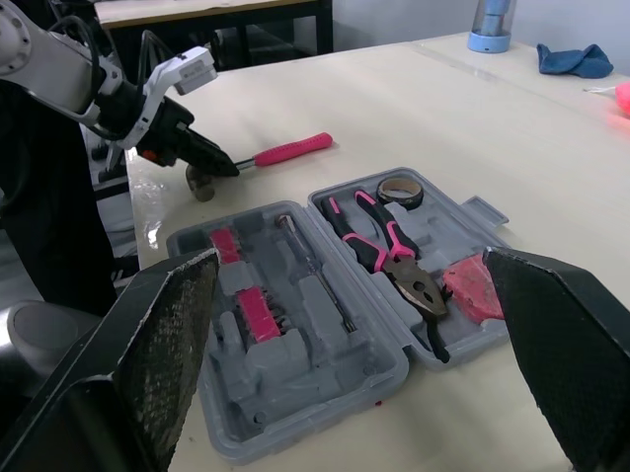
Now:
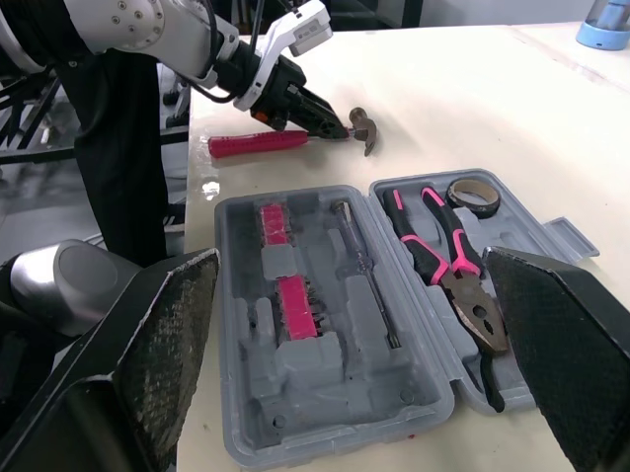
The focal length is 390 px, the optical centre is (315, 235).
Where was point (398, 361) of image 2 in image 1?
[356, 342]
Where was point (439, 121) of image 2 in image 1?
[361, 133]
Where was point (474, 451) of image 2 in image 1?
[434, 404]
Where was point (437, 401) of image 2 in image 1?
[394, 366]
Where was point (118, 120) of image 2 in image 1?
[51, 180]
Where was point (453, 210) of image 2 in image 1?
[384, 206]
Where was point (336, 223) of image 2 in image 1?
[282, 235]
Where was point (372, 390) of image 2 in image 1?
[338, 372]
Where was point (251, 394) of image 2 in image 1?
[229, 398]
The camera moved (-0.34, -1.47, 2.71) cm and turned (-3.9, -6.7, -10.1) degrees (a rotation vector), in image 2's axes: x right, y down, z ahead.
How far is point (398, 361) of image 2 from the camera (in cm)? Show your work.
In image 1: (356, 342)
Lens distortion: small
With the camera's turn undone = (356, 342) rotated by (3.9, 6.7, 10.1) degrees = (384, 325)
Shift in y = 325 - 361 = -36 px
Pixels from centre = 325 - 235 = 90 px
Depth = (focal length * move down - pixels from centre * move ahead) / shift = (390 * (-1.47) - 90 * 2.71) / (-36) = (-573.3 - 243.9) / (-36) = -817.2 / (-36) = 22.7 cm
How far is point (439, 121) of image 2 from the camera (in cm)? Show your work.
In image 1: (361, 133)
Lens distortion: small
With the camera's turn undone = (361, 133) rotated by (3.9, 6.7, 10.1) degrees = (430, 116)
Shift in x = 430 - 439 = -9 px, too small to triangulate
Depth: about 44.6 cm
